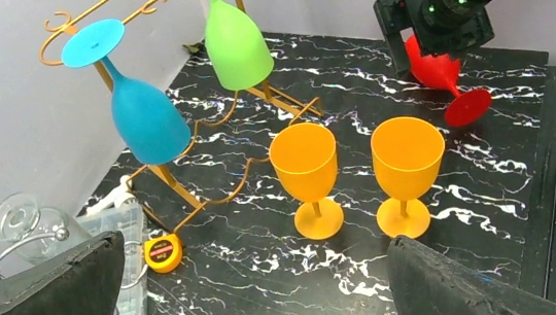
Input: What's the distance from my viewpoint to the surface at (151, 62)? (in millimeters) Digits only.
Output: 925
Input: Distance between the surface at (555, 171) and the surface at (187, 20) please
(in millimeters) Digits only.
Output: 772
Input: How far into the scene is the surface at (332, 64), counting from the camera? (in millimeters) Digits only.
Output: 908
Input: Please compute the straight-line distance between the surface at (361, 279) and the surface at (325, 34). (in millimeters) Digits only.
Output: 564
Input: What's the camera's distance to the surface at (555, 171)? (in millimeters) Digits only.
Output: 659
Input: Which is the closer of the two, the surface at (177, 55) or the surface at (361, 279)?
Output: surface at (361, 279)
